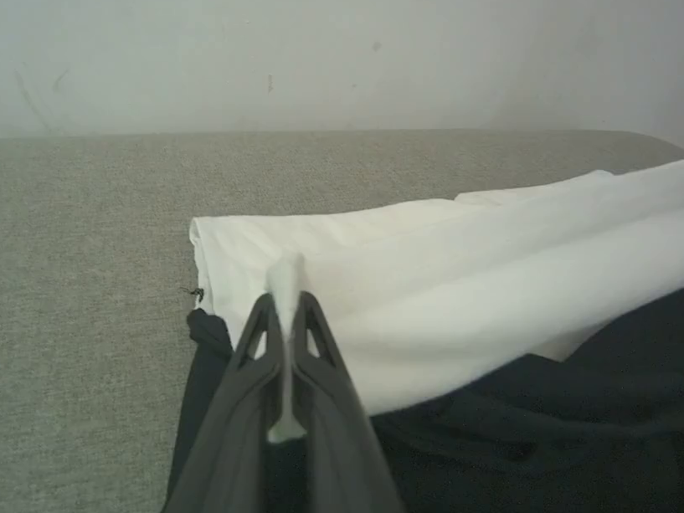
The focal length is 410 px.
**please estimate depth for pixel (x=183, y=387)
(Unit: m) Format: JSON**
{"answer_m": 0.175}

**What's the as-the-crow-flies distance from pixel (x=389, y=286) to pixel (x=22, y=437)? (Unit: m) Format: JSON**
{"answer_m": 0.154}

**Of pixel (x=218, y=19) and pixel (x=22, y=437), which is a longer way from the camera? Format: JSON**
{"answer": "pixel (x=218, y=19)"}

**Compare the depth of pixel (x=310, y=127) and pixel (x=389, y=286); which is closer to the camera? Format: JSON**
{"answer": "pixel (x=389, y=286)"}

**please estimate depth for pixel (x=53, y=444)
(Unit: m) Format: JSON**
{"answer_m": 0.149}

**What is the distance between the camera and pixel (x=54, y=379)? (Unit: m) Format: JSON**
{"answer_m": 0.166}

